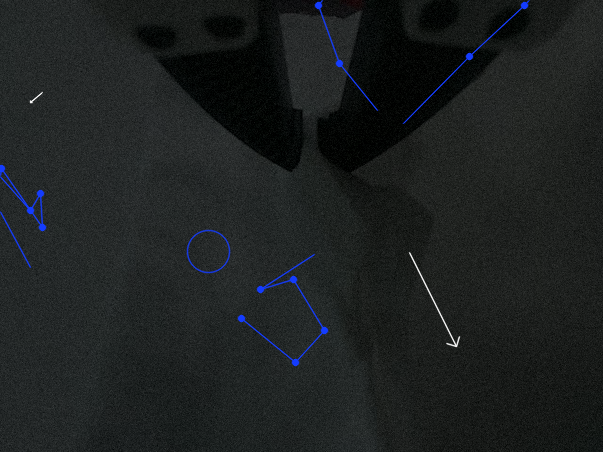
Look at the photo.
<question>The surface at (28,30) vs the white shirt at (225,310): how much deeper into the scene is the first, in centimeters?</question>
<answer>7.7 cm.</answer>
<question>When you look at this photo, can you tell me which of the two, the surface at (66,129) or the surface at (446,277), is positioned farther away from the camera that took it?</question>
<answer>The surface at (66,129).</answer>
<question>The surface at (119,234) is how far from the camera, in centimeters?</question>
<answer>19.1 cm.</answer>
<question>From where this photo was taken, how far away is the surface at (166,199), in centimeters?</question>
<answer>19.4 cm.</answer>
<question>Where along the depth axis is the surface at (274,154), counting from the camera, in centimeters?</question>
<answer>11.9 cm.</answer>
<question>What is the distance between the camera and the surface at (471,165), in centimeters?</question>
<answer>17.9 cm.</answer>
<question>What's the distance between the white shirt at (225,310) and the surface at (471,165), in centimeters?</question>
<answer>11.9 cm.</answer>
